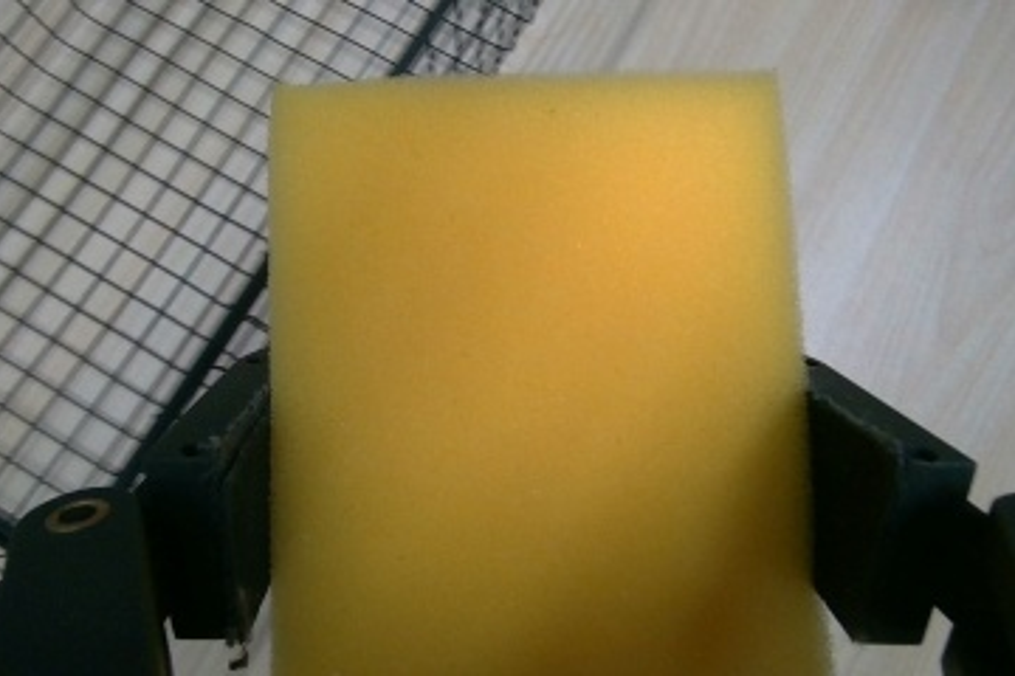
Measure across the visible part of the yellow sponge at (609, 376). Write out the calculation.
Physical span ≈ 6.7 cm
Opposite edges: (272, 376), (802, 376)
Span in the image = 802 − 272 = 530 px
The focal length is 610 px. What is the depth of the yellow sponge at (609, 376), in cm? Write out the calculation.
Distance = focal length × physical span / span in the image = 610 × 6.7 / 530 = 7.7 cm
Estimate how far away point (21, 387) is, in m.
0.20
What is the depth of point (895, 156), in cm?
21.8
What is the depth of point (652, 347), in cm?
7.5
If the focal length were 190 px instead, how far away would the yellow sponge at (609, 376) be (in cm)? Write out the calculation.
Distance = focal length × physical span / span in the image = 190 × 6.7 / 530 = 2.4 cm
